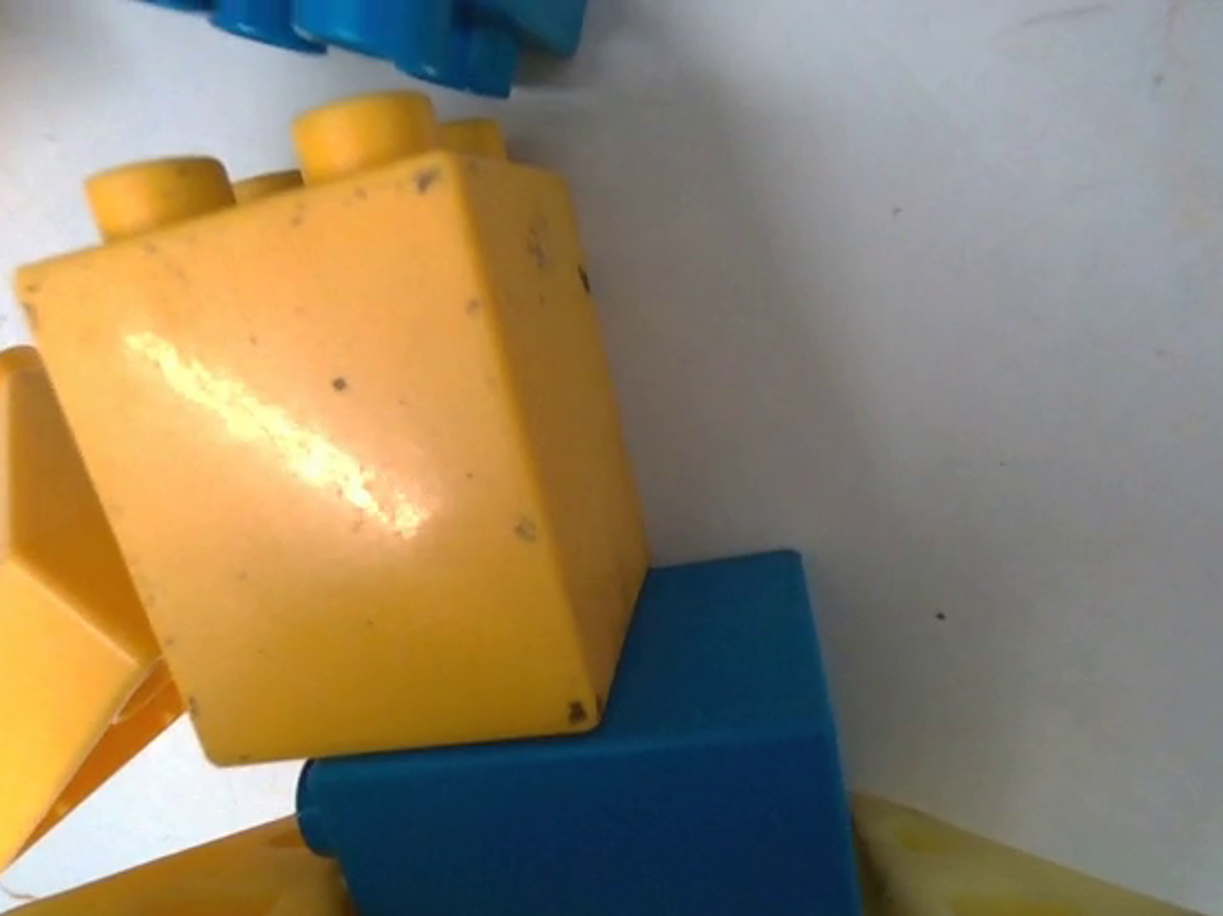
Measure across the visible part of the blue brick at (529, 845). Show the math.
Real size ≈ 3.9 cm
Endpoints: (342, 871), (843, 802)
Apparent size = √((843 − 342)² + (871 − 802)²) = 506 px
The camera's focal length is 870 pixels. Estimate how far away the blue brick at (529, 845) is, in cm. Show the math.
Depth = focal length × real size / apparent size = 870 × 3.9 / 506 = 6.7 cm
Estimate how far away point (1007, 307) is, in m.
0.07
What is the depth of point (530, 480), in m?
0.06
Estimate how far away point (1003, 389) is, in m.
0.08
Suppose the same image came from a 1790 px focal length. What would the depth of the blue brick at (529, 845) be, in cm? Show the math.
Depth = focal length × real size / apparent size = 1790 × 3.9 / 506 = 13.8 cm
